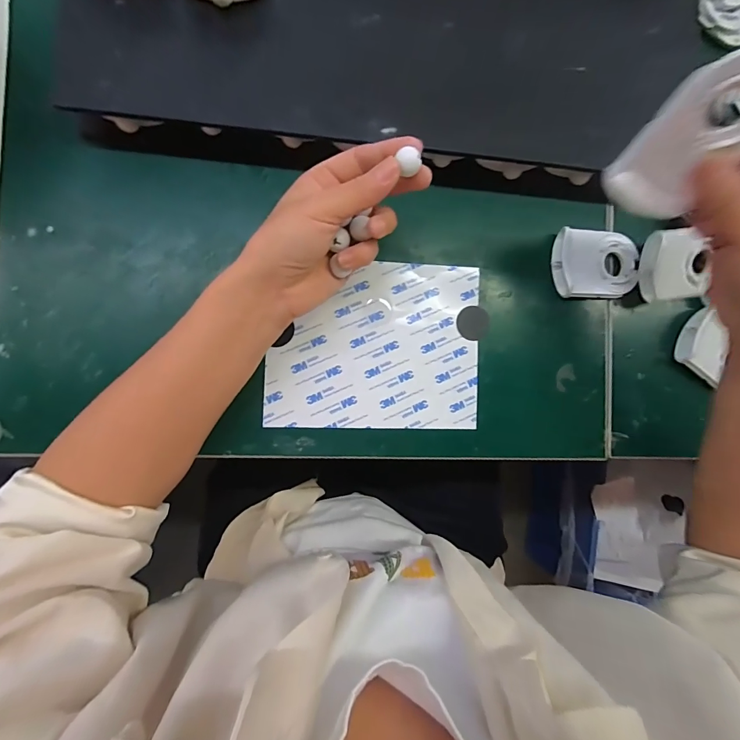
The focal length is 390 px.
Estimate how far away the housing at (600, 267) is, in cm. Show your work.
Edges: (550, 262), (638, 262)
Real size ≈ 7.6 cm
Apparent size = 638 - 550 = 88 px
Depth = focal length × real size / apparent size = 390 × 7.6 / 88 = 33.7 cm
